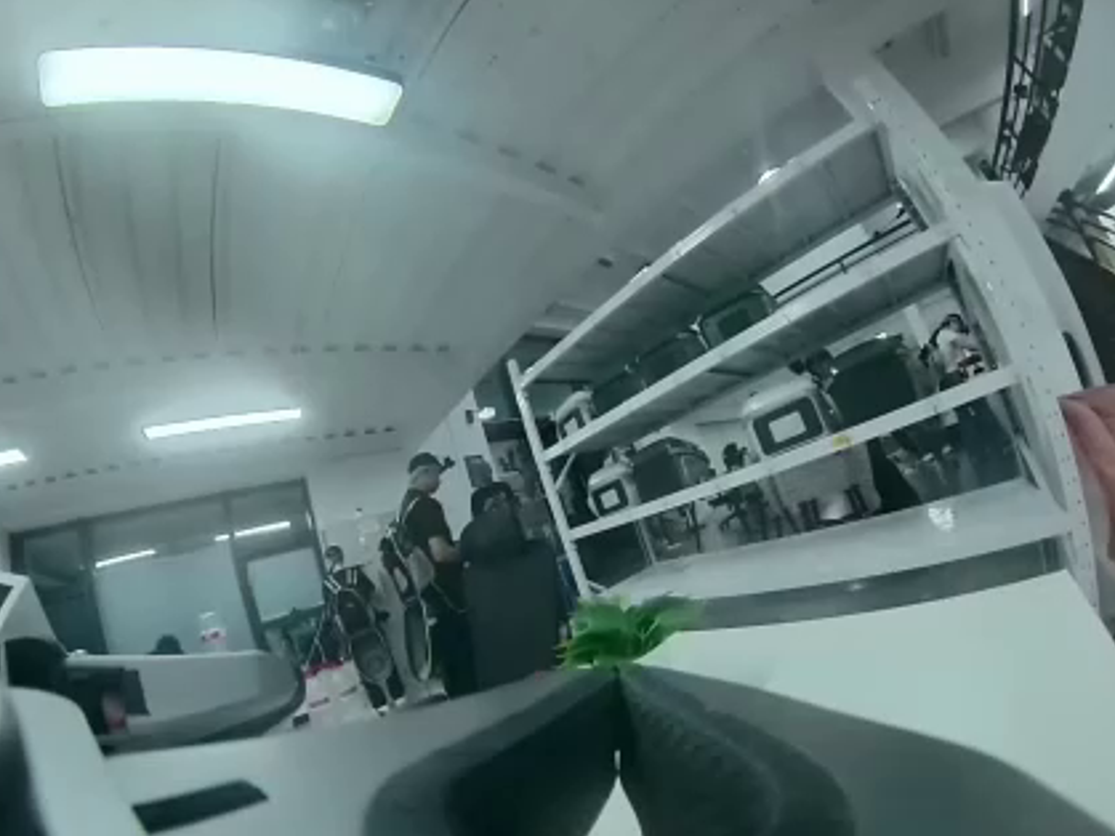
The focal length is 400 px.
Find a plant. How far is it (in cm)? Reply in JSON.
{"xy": [624, 627], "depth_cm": 45.5}
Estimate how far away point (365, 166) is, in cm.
136.9
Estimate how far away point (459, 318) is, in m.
2.85
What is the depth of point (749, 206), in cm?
112.2
